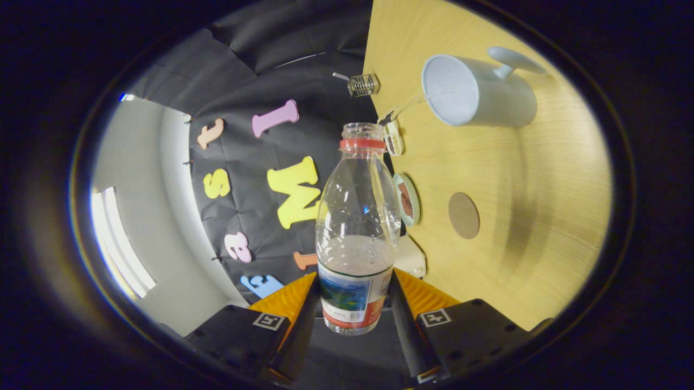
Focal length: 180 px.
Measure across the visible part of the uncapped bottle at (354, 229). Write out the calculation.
Real size ~ 5.3 cm
Opposite edges: (315, 229), (397, 229)
Size in the image = 397 - 315 = 82 px
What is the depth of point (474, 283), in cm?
31.6
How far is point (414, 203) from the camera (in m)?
0.549
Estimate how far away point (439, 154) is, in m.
0.359
